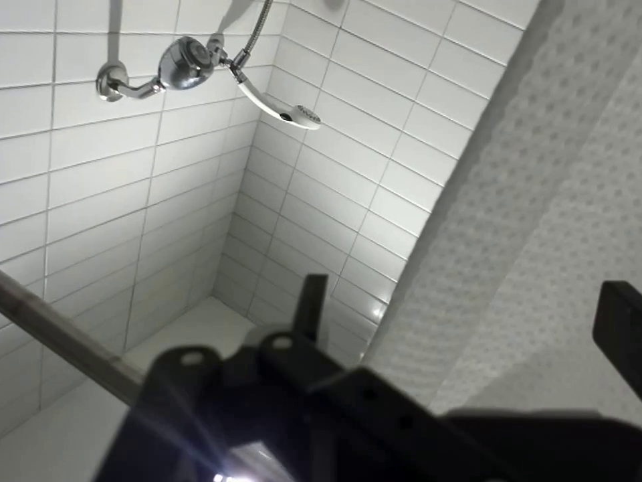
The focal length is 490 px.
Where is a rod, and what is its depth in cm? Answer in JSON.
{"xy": [39, 322], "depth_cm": 37.9}
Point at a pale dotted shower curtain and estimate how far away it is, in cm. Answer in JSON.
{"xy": [547, 254], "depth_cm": 24.2}
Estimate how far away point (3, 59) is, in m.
0.636
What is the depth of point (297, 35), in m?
1.165
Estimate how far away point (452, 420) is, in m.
0.092
